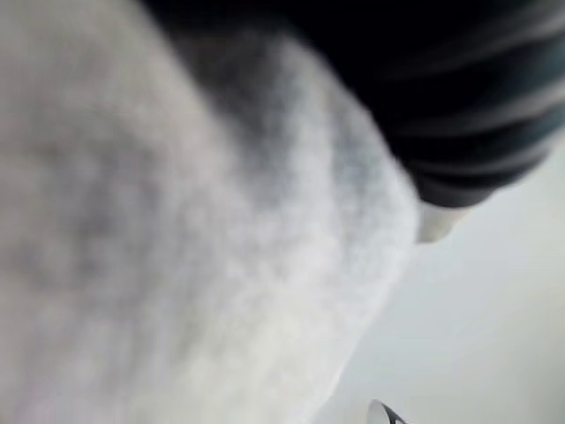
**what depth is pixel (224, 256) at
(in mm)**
Pixel (224, 256) sits about 91 mm away.

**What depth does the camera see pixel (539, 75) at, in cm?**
That's 6.5 cm.

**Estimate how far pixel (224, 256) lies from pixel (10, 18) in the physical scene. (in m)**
It comes to 0.083 m.

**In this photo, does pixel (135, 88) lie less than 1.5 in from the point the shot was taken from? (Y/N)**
N

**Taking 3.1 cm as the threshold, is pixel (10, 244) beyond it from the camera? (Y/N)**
Y

